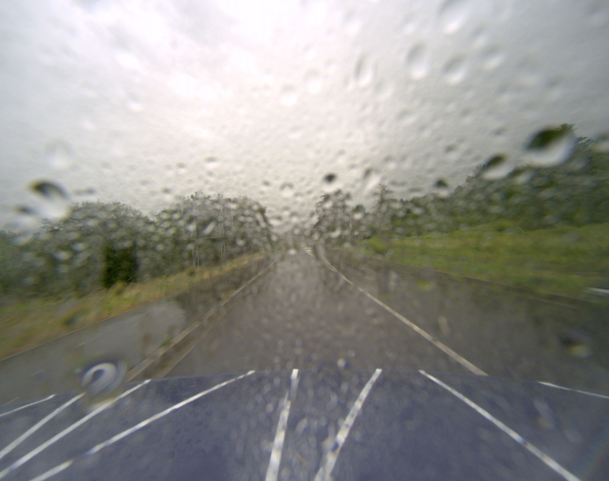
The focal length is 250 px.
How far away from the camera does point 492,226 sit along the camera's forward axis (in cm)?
5131

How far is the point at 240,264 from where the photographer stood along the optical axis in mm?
17737

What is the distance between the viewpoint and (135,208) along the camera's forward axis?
2984cm

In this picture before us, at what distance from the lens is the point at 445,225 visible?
222 feet

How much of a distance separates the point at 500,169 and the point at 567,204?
48244 mm

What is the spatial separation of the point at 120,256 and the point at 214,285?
23675 mm

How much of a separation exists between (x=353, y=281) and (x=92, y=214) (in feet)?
96.9

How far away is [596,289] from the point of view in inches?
207

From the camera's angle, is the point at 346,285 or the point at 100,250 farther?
the point at 100,250

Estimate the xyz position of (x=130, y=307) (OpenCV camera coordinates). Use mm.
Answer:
(-4476, 1712, 6093)

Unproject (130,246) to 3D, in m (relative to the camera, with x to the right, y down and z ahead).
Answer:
(-17.98, 0.64, 24.71)

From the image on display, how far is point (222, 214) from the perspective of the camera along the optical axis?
676 inches

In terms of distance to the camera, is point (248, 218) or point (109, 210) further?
point (248, 218)

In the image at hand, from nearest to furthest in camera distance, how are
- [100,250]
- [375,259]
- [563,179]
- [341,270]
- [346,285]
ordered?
1. [346,285]
2. [341,270]
3. [375,259]
4. [100,250]
5. [563,179]

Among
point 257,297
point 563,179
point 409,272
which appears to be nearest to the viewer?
point 257,297

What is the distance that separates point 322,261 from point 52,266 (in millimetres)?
25474

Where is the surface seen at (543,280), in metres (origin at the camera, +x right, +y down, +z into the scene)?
(6.26, 1.06, 6.72)

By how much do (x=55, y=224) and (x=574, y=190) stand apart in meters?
70.1

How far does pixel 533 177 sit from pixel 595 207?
372 inches

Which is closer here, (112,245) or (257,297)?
(257,297)

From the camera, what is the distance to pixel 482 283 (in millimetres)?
7957

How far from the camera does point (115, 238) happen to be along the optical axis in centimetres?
2639

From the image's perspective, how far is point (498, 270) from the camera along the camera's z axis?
28.2ft
